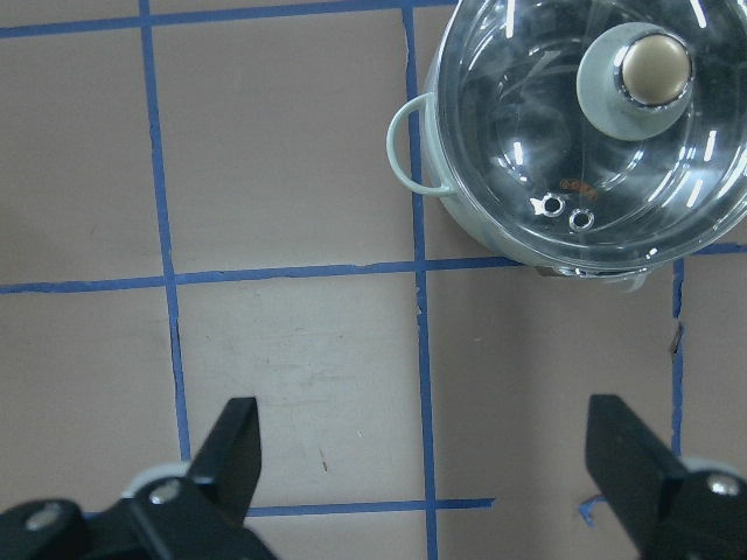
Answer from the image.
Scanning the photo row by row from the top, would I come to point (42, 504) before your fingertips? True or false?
False.
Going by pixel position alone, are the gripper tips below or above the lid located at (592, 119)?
Below.
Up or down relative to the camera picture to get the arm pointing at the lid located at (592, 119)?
Up.
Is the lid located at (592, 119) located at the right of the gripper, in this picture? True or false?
True.
